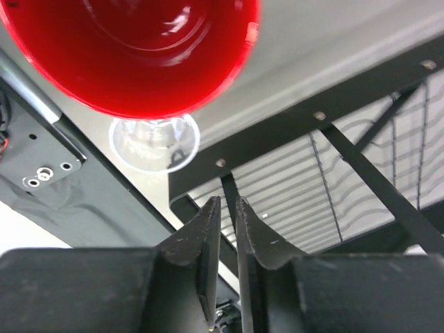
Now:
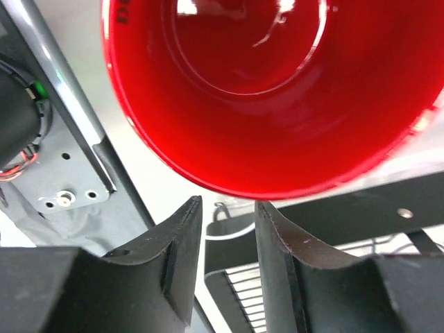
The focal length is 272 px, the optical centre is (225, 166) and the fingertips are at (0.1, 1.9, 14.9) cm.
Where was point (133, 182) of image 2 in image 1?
[100, 149]
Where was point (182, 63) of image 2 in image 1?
[99, 30]
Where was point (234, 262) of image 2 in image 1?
[193, 184]
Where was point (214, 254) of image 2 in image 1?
[176, 183]
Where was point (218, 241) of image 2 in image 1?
[177, 171]
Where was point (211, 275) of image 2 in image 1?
[175, 200]
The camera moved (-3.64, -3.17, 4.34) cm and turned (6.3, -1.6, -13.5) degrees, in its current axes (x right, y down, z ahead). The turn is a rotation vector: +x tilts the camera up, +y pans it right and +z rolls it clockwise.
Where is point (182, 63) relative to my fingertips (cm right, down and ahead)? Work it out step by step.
Same point in image 1: (99, 30)
Lens distortion: small
Without the rotation = (99, 30) rotated by (-6.3, 1.6, 13.5) degrees = (144, 44)
Parallax in x = 144 - 182 = -38 px
Pixels from centre = 144 - 225 = -81 px
Depth = (focal length * move right - pixels from centre * move ahead) / parallax = (272 * (-3.64) - (-81) * 4.34) / (-38) = (-990.08 - (-351.54)) / (-38) = -638.54 / (-38) = 16.8 cm
Right of the camera = (x - centre x) * depth / focal length = (182 - 225) * 16.8 / 272 = -2.7 cm
Down from the camera = (y - centre y) * depth / focal length = (63 - 166) * 16.8 / 272 = -6.4 cm
Offset = (right, down, depth) - fingertips = (-2.7, -6.4, 16.8) - (0.1, 1.9, 14.9) = (-2.8, -8.3, 1.9) cm
Between the fingers? no
